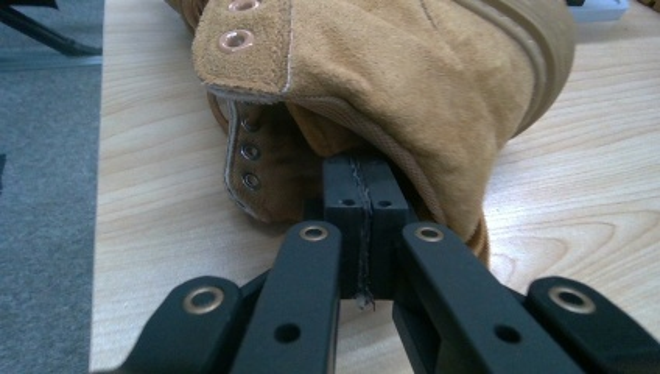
1. Quick one: depth of pixel x=505, y=33?
approximately 12.9 cm
2. Distance of pixel x=45, y=259 from the lens?
approximately 72.7 cm
3. Could you work out the distance between pixel x=346, y=59 and pixel x=45, y=259?
approximately 90.6 cm
4. Depth estimate for pixel x=77, y=275, please.
approximately 71.8 cm
5. What's the depth to pixel x=343, y=22?
approximately 10.0 cm
